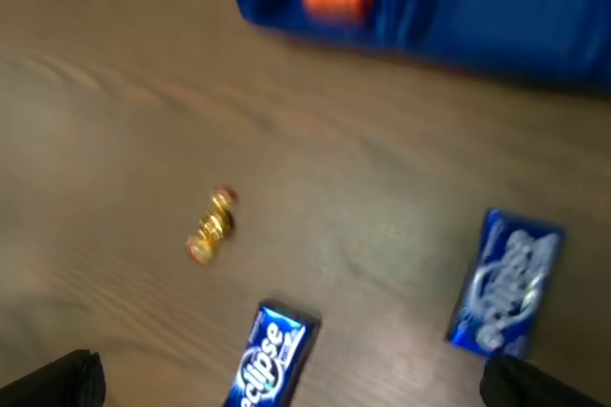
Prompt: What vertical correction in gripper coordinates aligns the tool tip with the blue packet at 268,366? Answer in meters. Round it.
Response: In the tool frame, the vertical correction needed to align with the blue packet at 268,366 is 0.12 m down.

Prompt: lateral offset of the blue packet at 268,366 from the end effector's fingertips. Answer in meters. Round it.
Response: 0.02 m to the left to line up with the blue packet at 268,366.

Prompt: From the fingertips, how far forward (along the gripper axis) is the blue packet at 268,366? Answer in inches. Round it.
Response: That'd be 4 in.

